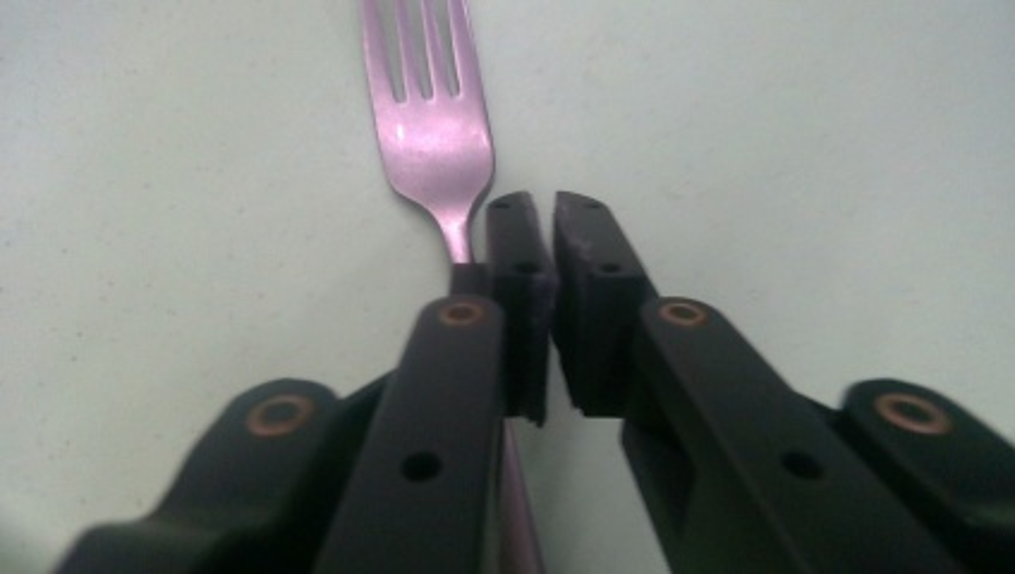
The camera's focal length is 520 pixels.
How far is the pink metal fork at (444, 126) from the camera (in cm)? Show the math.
Physical span ~ 2.5 cm
Edge pixels: (377, 137), (488, 119)
Span in pixels = sqrt((488 - 377)**2 + (137 - 119)**2) = 112 px
Distance = focal length * physical span / span in pixels = 520 * 2.5 / 112 = 11.6 cm
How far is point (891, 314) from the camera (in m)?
0.130
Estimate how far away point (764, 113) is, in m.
0.130
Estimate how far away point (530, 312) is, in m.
0.084
